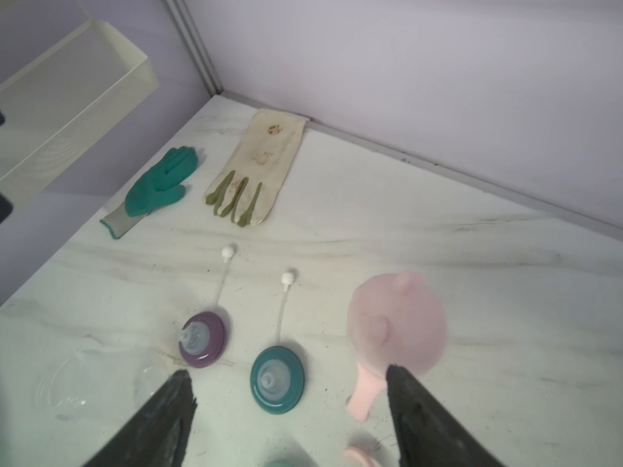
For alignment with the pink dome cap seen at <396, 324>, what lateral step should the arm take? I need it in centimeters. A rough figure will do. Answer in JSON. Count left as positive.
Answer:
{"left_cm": -7}
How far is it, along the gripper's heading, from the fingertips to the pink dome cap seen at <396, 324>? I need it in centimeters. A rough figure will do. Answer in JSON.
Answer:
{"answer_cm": 6}
